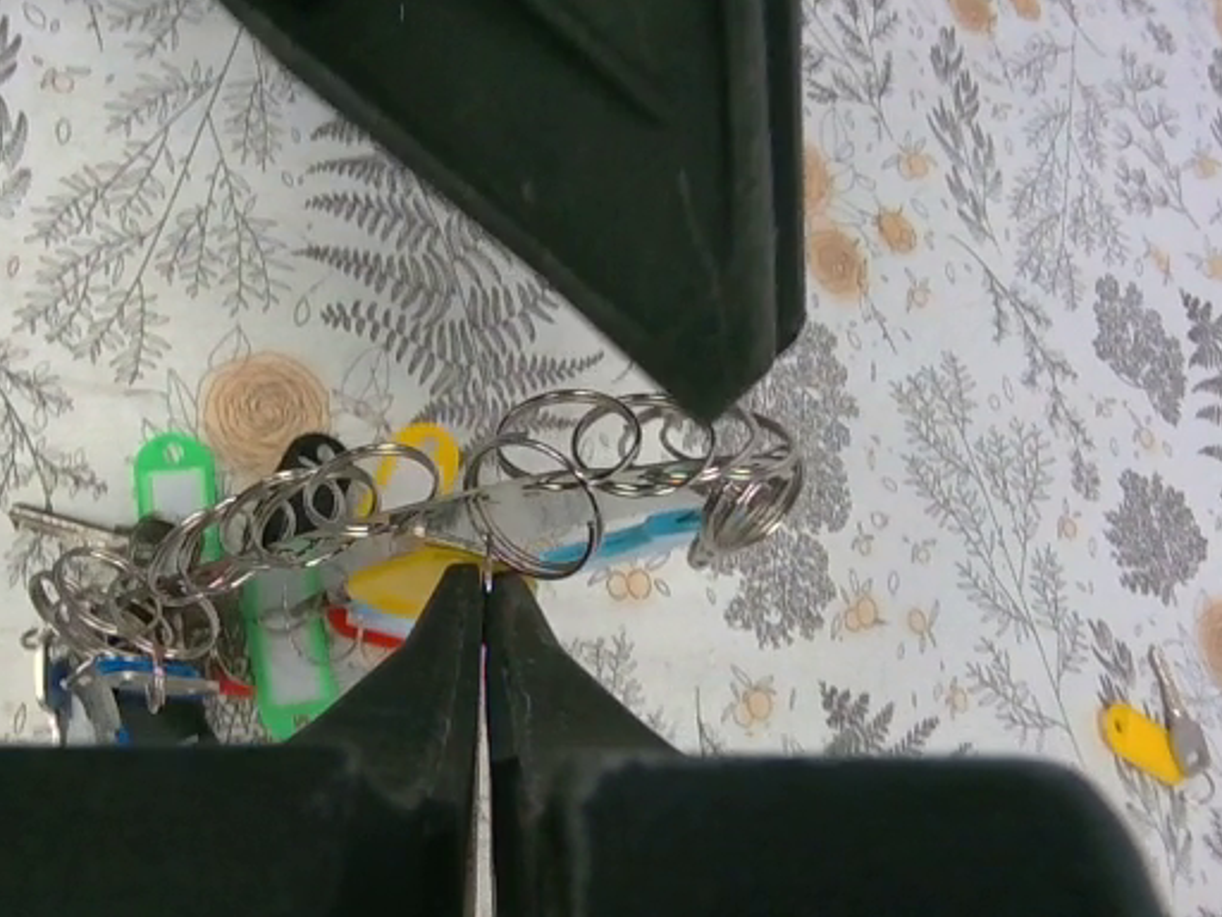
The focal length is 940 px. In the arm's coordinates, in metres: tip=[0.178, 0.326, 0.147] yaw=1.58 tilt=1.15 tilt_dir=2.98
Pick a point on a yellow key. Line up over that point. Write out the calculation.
Yellow key: at (1142, 741)
Going straight down, the gripper lands at: (335, 647)
Gap right in the picture: about 0.327 m
Gap up in the picture: about -0.032 m
Picture right, in the arm's axes = (cos(yaw), sin(yaw)) = (cos(1.58), sin(1.58)) = (-0.009, 1.000)
Picture up, in the arm's axes = (-sin(yaw), cos(yaw)) = (-1.000, -0.009)
Move = gap right * picture right + gap up * picture up = 0.327 * (-0.009, 1.000) + (-0.032) * (-1.000, -0.009) = (0.029, 0.327) m
New position = tip + move = (0.178, 0.326) + (0.029, 0.327) = (0.207, 0.653) m
Length of the move = sqrt(0.029^2 + 0.327^2) = 0.328 m
Lined up already (within 0.02 m)? 0.328 >= 0.02, so no
